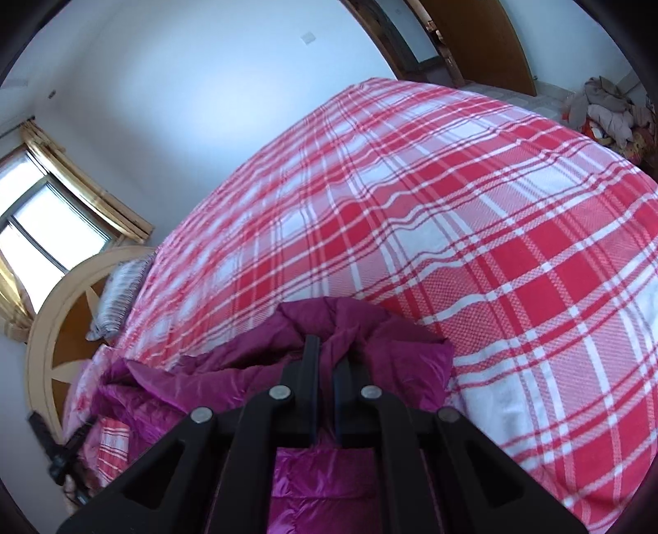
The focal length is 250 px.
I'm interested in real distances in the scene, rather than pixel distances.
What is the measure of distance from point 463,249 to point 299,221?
0.928 feet

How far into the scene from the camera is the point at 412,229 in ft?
0.822

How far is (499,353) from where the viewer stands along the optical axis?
13.3cm

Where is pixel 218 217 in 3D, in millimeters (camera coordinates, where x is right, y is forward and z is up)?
(-351, 790, 212)

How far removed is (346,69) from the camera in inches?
57.65

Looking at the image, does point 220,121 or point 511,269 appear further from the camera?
point 220,121

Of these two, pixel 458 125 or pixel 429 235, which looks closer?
pixel 429 235

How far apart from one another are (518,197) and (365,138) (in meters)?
0.363

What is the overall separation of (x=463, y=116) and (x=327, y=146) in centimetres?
34.1

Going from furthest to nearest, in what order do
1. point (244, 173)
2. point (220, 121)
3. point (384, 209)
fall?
1. point (220, 121)
2. point (244, 173)
3. point (384, 209)

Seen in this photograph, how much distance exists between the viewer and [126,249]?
1472mm

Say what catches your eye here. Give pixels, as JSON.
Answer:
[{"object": "magenta padded jacket", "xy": [329, 481]}]

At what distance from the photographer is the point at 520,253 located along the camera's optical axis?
0.519ft

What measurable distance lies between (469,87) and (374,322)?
2596 mm

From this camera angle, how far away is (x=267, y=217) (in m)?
0.501

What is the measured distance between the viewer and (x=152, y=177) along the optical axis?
6.057ft

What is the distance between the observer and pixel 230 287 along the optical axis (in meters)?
0.438

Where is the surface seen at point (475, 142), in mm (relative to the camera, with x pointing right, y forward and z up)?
(211, 260, 189)
